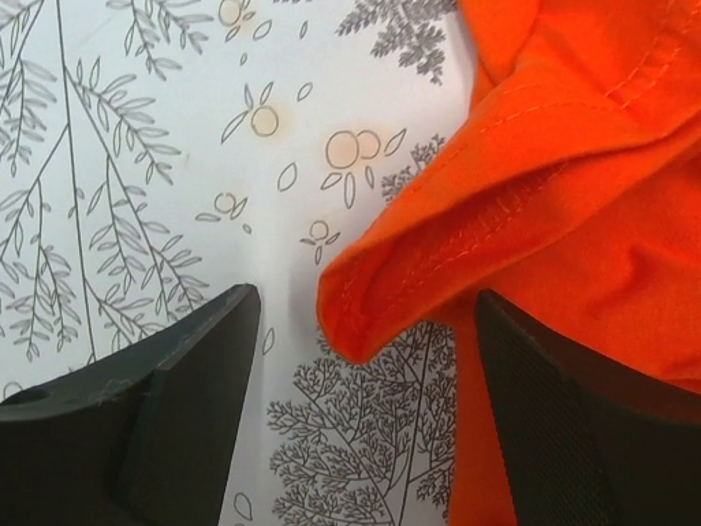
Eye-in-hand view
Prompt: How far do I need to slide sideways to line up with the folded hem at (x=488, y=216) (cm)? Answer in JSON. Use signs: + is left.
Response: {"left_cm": -2.7}

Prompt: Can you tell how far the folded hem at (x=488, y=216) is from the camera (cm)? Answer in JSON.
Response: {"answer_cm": 11.6}

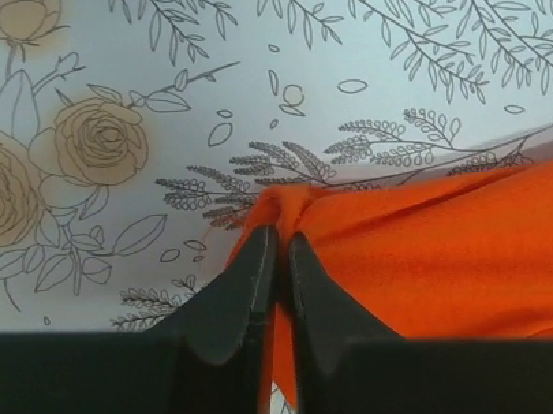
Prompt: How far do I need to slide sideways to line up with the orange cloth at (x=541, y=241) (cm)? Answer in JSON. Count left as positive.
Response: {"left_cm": -7.8}

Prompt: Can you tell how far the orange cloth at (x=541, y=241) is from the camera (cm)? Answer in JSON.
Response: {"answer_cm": 15.8}

